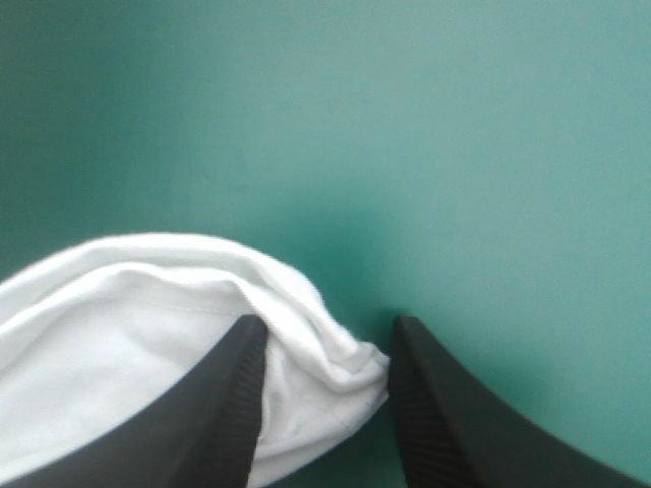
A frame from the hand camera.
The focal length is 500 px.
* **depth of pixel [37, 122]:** 12.8 cm
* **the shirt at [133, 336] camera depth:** 12.3 cm
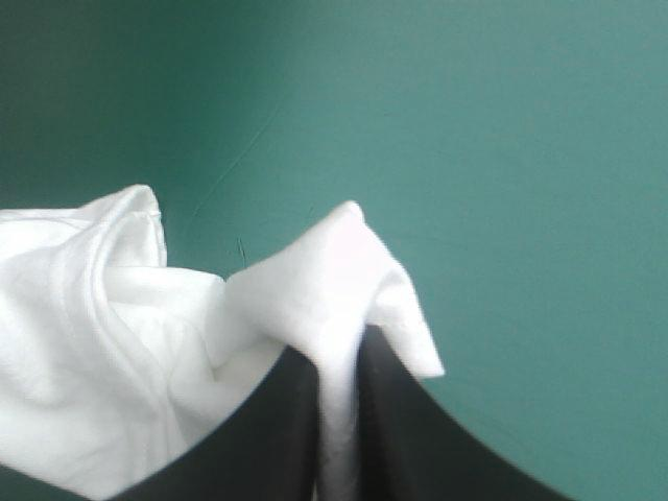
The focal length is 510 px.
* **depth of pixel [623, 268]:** 23.0 cm
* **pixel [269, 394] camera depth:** 8.7 cm
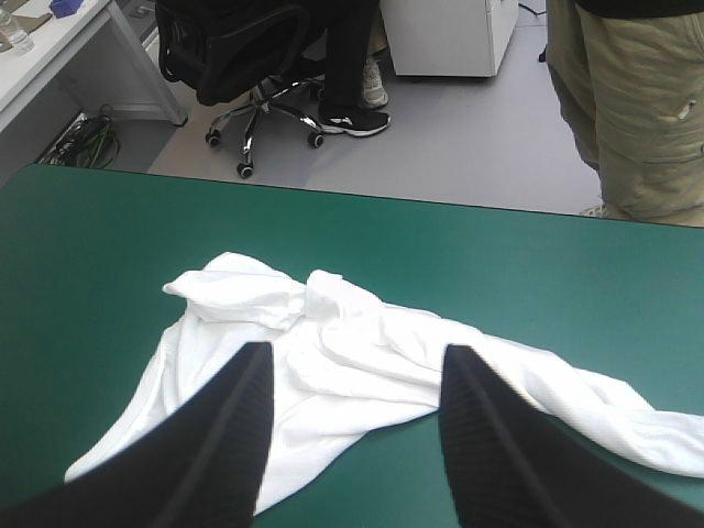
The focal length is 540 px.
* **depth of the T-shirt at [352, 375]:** 53.5 cm
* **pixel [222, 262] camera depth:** 66.9 cm
